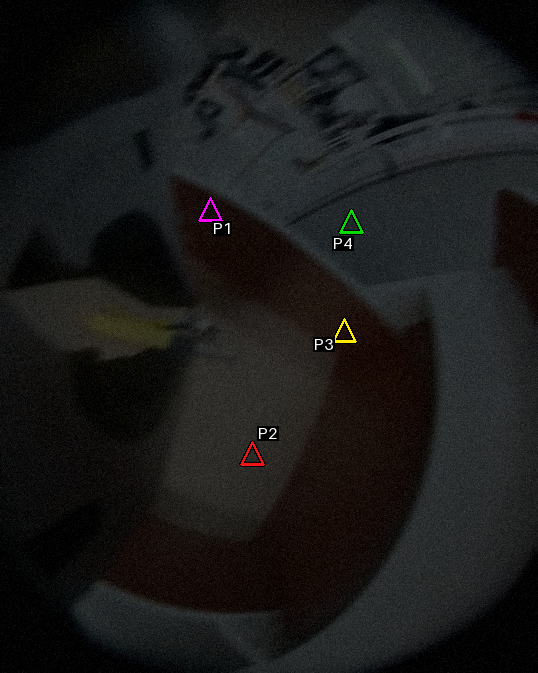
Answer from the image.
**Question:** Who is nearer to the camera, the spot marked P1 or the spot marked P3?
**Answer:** the spot marked P1

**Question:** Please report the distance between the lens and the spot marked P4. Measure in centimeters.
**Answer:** 38.8 centimeters

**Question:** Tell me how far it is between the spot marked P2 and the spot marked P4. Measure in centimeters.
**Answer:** 57.8 centimeters

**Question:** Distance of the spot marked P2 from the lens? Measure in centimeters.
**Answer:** 14.5 centimeters

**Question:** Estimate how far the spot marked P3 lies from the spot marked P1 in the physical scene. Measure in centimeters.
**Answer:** 18.5 centimeters

